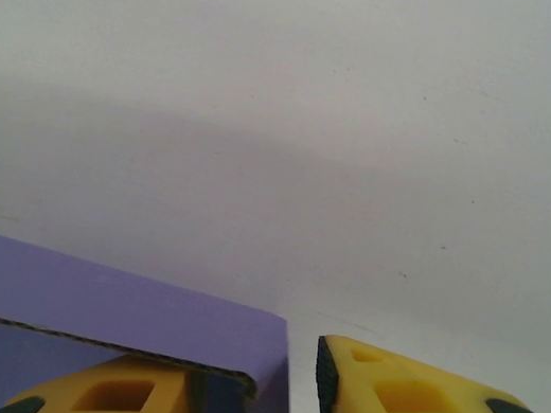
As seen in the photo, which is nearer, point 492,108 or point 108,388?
point 108,388

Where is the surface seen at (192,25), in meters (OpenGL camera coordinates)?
(-0.048, 0.105, -0.236)

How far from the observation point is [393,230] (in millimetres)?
220

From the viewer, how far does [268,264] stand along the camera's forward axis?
215 mm

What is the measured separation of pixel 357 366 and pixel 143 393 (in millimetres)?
38

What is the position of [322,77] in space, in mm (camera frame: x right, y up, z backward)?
(26, 73, -234)

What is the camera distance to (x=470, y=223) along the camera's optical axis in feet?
0.730

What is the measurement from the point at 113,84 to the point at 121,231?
3.30 inches

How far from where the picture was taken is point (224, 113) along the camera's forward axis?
228mm

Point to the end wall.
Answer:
[132,310]

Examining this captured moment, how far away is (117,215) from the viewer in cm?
21.6

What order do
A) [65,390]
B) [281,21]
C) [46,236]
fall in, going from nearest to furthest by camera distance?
1. [65,390]
2. [46,236]
3. [281,21]

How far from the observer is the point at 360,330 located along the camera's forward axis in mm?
211

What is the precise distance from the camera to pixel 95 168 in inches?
8.65

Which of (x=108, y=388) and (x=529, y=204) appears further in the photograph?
(x=529, y=204)

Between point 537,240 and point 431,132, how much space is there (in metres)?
0.079

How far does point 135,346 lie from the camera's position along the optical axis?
0.233ft

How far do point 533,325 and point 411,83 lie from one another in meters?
0.143
